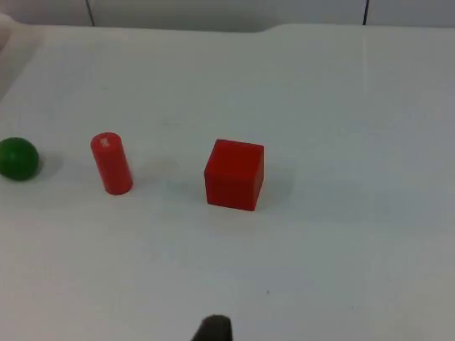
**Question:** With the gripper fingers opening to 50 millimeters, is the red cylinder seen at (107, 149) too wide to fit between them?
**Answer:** no

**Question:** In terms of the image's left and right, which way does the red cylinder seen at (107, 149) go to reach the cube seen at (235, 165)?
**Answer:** right

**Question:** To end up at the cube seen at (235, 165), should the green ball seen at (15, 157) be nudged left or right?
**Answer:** right

